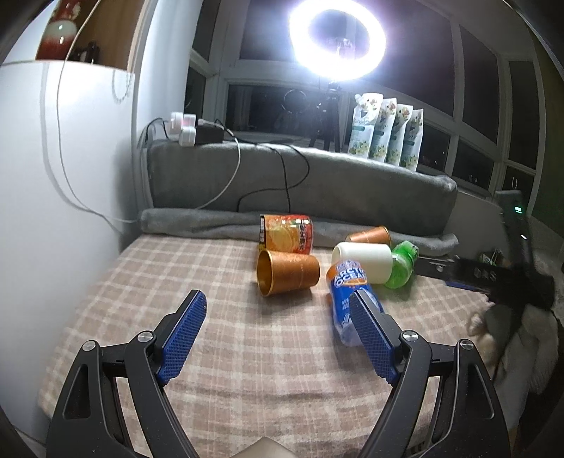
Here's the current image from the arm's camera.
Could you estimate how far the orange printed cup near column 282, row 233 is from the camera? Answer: The orange printed cup near column 282, row 233 sits about 37.9cm away.
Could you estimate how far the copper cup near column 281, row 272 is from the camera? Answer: The copper cup near column 281, row 272 sits about 30.0cm away.
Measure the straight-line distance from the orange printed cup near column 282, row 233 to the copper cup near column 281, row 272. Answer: 9.8cm
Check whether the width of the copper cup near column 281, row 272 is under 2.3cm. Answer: No
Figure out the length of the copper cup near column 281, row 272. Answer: close to 10.3cm
